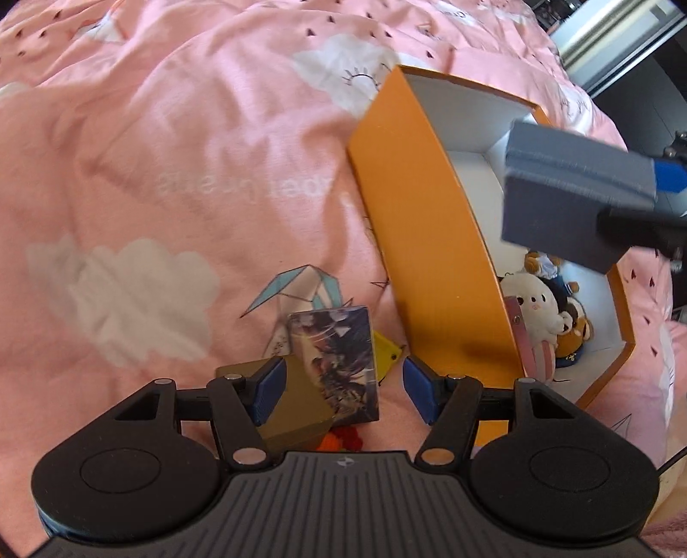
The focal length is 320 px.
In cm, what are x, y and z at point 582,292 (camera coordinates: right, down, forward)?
(27.6, 0.7, 29.8)

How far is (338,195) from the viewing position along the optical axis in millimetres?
272

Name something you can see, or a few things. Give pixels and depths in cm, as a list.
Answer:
- dark grey case [567,193]: 10.8 cm
- picture card pack [335,365]: 22.7 cm
- orange box [421,266]: 23.7 cm
- brown box [296,408]: 18.6 cm

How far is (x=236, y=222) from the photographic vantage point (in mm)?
227

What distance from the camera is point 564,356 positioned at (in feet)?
0.945

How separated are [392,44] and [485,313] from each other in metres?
0.420

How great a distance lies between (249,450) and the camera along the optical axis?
62mm

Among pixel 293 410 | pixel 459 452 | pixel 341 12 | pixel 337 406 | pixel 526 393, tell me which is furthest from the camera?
pixel 341 12

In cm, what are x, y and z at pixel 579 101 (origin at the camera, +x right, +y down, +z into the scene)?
(56.1, -44.4, 51.0)

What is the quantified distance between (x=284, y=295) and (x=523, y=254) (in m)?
0.302

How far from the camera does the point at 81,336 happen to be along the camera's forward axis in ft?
0.467

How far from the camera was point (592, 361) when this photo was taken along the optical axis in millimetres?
258

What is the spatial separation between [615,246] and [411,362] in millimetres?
114

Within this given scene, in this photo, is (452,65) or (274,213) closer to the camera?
(274,213)

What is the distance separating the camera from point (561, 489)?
0.042m

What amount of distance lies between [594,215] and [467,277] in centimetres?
9.7

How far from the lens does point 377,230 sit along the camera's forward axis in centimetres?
28.3

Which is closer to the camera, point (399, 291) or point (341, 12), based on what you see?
point (399, 291)
